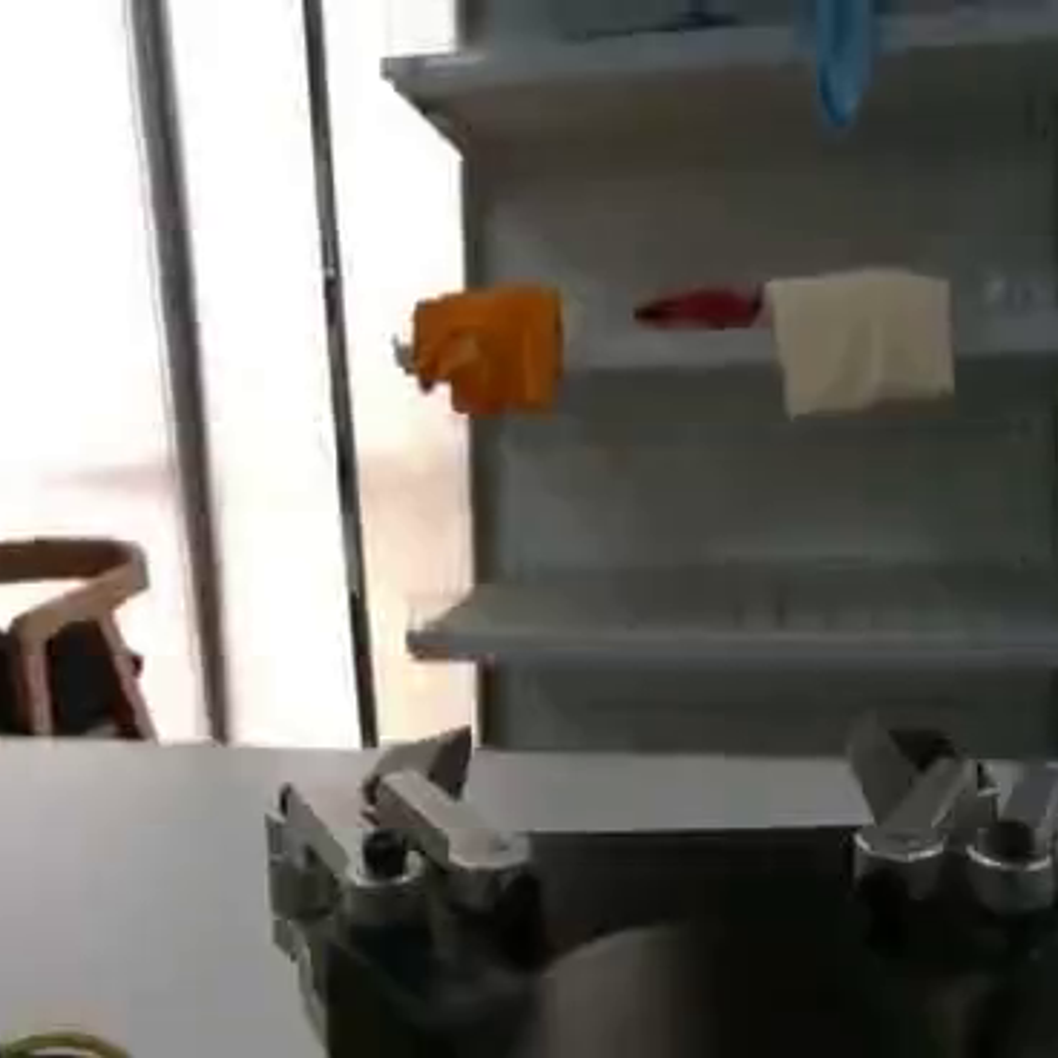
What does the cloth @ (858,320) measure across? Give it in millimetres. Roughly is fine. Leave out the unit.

194

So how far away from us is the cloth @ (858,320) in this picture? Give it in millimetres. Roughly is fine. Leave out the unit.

1091

